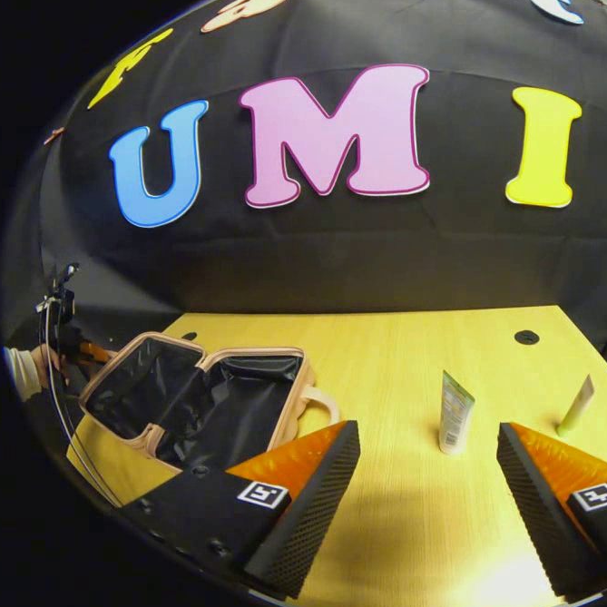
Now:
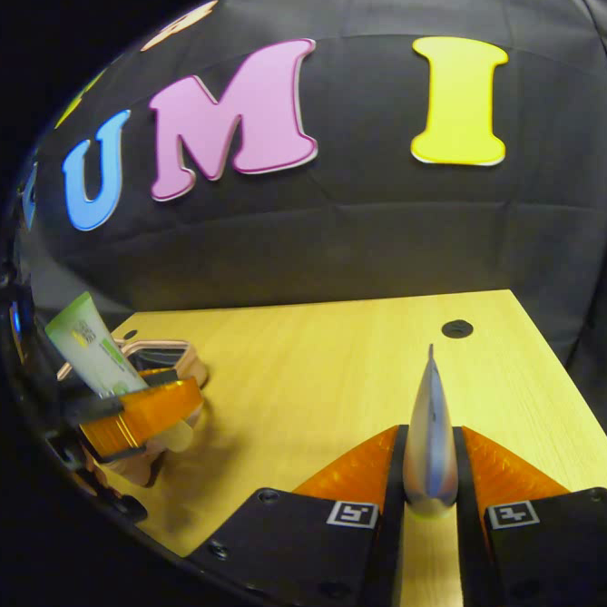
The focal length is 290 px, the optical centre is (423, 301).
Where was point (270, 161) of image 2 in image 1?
[386, 185]
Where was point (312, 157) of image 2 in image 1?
[425, 188]
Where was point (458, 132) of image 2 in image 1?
[541, 178]
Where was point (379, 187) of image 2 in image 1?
[474, 218]
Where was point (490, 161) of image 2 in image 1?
[560, 204]
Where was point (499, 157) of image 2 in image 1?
[567, 201]
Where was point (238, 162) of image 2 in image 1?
[352, 182]
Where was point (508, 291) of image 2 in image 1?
[557, 307]
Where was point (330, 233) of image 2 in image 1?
[426, 254]
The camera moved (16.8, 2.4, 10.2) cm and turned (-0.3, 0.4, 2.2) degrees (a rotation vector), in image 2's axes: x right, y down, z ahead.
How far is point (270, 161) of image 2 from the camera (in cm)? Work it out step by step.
Match in image 1: (386, 185)
Lens distortion: too large to triangulate
Depth ≈ 38.2 cm
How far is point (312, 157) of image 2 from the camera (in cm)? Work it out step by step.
Match in image 1: (425, 188)
Lens distortion: too large to triangulate
Depth ≈ 39.8 cm
